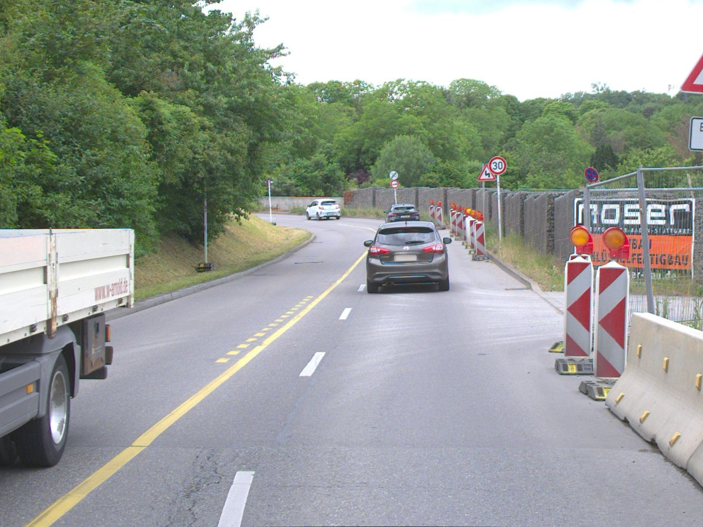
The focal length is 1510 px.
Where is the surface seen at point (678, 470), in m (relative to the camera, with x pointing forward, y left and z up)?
(9.83, -2.14, -1.35)

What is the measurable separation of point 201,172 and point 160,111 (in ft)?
15.0

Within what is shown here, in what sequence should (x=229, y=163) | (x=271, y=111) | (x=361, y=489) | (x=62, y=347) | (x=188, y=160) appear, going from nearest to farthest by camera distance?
1. (x=361, y=489)
2. (x=62, y=347)
3. (x=188, y=160)
4. (x=229, y=163)
5. (x=271, y=111)

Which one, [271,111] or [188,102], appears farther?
[271,111]

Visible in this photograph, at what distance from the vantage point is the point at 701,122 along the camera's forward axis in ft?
46.1

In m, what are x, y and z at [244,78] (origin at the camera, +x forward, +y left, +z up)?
(48.79, 3.49, 5.96)

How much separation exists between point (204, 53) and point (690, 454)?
38.0 meters

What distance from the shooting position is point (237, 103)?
43.7 metres

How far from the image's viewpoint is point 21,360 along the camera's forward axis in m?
9.66

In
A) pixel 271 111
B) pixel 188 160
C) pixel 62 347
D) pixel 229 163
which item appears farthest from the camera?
pixel 271 111

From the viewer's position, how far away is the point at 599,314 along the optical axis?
1604 cm

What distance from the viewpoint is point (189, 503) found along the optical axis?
338 inches

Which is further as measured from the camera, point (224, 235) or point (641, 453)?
point (224, 235)

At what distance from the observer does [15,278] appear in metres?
8.00

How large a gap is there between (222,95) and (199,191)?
693 centimetres

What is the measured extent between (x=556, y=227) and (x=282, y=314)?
16.4 metres

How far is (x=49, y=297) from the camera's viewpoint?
28.3 feet

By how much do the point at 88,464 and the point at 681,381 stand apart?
14.2 feet

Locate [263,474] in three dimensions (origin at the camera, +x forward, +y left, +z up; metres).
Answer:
(9.61, 0.56, -1.34)

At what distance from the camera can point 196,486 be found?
909 centimetres

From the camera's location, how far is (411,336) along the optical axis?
21.0 metres

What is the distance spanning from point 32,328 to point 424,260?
76.4 ft

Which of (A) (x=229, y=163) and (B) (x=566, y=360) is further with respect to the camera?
(A) (x=229, y=163)
